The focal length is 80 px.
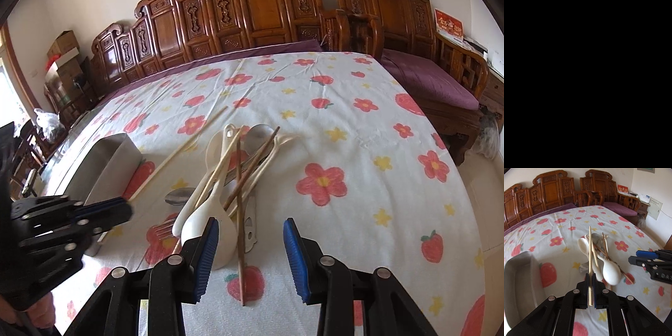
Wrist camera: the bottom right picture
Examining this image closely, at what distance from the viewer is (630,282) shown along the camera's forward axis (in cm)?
18.0

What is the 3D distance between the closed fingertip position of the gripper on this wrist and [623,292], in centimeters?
10.5

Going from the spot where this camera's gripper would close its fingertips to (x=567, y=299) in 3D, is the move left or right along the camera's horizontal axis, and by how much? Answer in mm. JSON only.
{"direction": "left", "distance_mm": 24}

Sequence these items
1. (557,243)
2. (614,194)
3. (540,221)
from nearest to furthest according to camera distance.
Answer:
(557,243) < (540,221) < (614,194)

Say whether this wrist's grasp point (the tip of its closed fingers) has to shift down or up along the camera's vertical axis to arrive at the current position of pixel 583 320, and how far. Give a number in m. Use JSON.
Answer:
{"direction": "down", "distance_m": 0.101}

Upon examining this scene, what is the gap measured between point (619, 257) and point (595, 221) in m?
0.24

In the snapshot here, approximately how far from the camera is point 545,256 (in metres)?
0.23

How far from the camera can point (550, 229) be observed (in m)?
0.34

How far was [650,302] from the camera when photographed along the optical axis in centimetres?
13.2

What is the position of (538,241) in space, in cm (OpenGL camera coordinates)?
(-20.8, 4.5, -28.5)

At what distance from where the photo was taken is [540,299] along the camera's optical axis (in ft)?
0.39

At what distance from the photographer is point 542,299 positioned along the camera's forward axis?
131 mm

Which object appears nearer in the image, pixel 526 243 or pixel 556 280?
pixel 556 280

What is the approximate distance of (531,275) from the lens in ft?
0.44

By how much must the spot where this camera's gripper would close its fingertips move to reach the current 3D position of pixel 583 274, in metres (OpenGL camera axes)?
(-0.015, -0.017, -0.069)

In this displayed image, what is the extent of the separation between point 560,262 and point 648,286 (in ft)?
0.88

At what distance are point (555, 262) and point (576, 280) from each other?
0.273 ft

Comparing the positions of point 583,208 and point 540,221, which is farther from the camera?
point 583,208

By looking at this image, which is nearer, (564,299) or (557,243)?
(564,299)

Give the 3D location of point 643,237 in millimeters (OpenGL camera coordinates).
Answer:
(276, 78, -322)

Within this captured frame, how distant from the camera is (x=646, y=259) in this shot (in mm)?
115

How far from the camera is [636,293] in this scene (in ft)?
0.52

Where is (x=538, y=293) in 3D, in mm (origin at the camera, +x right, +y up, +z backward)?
(-104, -85, -125)

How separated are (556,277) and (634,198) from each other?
1.36m

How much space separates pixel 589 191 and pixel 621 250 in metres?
0.65

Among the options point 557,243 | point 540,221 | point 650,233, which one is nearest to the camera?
point 557,243

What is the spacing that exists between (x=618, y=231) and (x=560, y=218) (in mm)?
329
